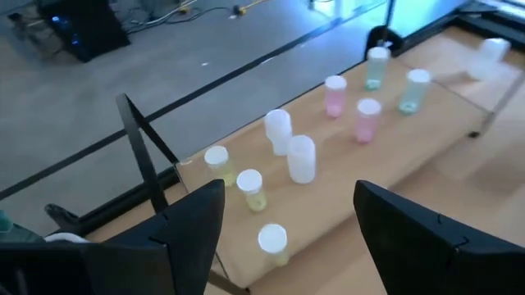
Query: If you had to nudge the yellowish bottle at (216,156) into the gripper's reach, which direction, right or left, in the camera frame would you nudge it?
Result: Right.
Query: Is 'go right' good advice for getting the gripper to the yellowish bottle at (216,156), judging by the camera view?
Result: No.
